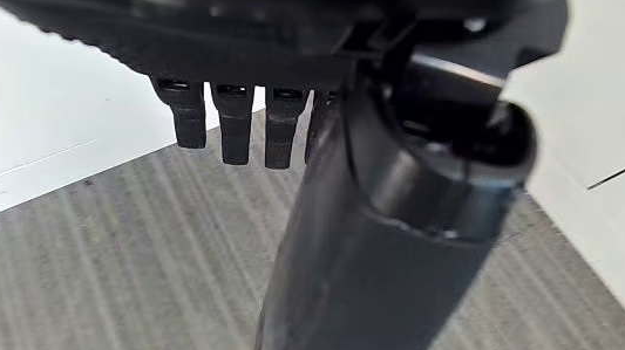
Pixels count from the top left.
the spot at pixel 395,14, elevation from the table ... 58 centimeters
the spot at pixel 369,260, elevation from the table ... 56 centimeters
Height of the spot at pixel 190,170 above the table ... 0 centimeters
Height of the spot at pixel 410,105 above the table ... 57 centimeters
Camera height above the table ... 62 centimeters
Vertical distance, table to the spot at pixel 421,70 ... 58 centimeters
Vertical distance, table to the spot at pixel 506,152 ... 57 centimeters
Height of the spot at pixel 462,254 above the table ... 56 centimeters
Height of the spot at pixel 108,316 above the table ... 0 centimeters
